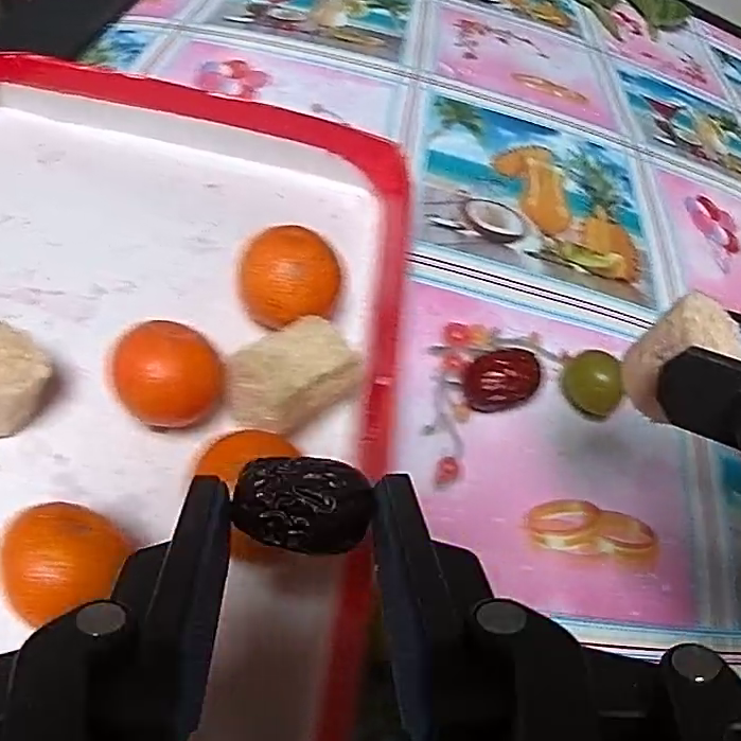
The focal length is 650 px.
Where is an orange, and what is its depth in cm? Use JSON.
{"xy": [286, 275], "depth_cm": 21.1}
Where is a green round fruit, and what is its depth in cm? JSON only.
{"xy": [593, 384], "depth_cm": 22.3}
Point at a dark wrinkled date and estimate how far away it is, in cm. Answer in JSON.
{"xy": [498, 380], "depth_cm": 21.9}
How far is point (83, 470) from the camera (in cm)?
18.5
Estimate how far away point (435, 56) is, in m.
0.389
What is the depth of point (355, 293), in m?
0.248
